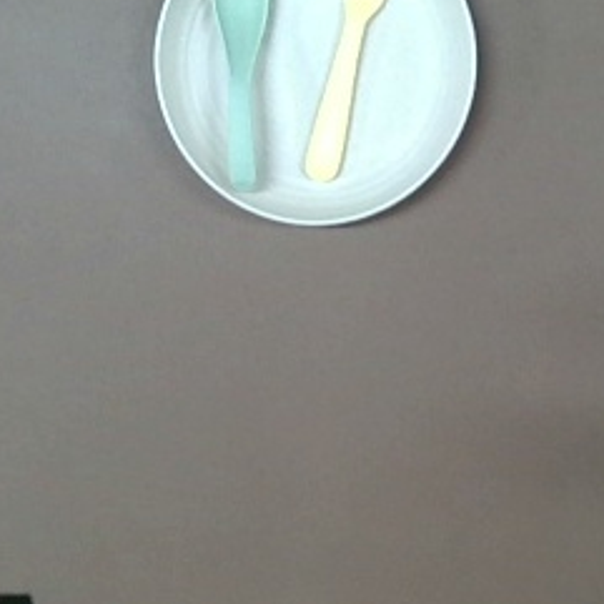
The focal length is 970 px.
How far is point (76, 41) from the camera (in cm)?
62.7
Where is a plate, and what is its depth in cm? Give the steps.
Location: (427, 56)
Opposite edges: (154, 61), (477, 61)
Size in the image = 477 - 154 = 323 px
Real size ≈ 20.3 cm
Depth = focal length · real size / size in the image = 970 · 20.3 / 323 = 61.0 cm
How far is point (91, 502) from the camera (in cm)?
66.4
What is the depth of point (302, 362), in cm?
64.7
